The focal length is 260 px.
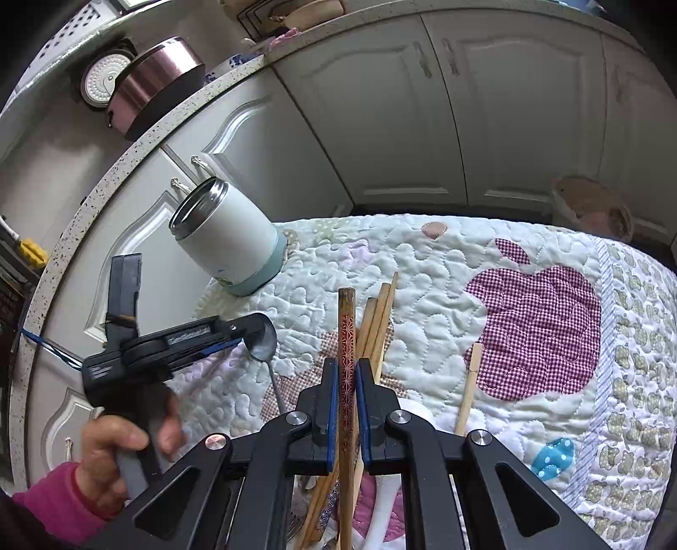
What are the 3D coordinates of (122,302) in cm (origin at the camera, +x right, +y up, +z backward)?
(-16.2, -0.1, -14.3)

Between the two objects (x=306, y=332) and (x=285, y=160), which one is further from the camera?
(x=285, y=160)

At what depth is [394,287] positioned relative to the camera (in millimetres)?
228

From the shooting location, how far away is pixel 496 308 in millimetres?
178

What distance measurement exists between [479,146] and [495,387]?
71.4 cm

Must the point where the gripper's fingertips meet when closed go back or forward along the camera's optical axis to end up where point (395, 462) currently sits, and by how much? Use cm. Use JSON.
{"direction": "back", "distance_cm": 6.4}

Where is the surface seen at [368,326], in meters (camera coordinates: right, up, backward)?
(0.023, -0.022, -0.215)

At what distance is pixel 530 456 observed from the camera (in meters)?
0.12

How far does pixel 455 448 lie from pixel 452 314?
0.14 m

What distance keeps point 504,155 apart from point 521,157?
0.170 ft

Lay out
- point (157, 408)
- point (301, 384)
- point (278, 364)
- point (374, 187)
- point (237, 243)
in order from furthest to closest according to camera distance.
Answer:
point (374, 187) > point (237, 243) > point (278, 364) > point (301, 384) > point (157, 408)

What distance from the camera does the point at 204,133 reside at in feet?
1.45

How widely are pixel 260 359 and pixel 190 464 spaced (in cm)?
20.1

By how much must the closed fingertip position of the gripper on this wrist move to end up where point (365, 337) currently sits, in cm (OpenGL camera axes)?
(1.9, 0.6, -8.2)

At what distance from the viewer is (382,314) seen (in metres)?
0.22

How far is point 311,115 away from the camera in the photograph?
2.237 feet

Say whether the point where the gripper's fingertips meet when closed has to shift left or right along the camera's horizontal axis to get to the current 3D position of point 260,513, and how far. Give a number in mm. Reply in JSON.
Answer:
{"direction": "left", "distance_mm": 19}

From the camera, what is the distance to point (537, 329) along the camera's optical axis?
15.6 cm

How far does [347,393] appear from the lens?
0.11 metres

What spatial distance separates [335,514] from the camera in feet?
0.48

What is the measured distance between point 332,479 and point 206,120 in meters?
0.68

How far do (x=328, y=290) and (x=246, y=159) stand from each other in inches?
20.32

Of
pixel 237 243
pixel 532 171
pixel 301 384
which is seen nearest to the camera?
pixel 301 384

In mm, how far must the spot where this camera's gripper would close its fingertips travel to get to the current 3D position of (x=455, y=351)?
99

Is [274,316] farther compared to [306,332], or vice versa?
[274,316]

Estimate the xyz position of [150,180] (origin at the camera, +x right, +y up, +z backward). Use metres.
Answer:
(-0.375, 0.236, -0.371)

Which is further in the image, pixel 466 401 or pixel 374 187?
pixel 374 187
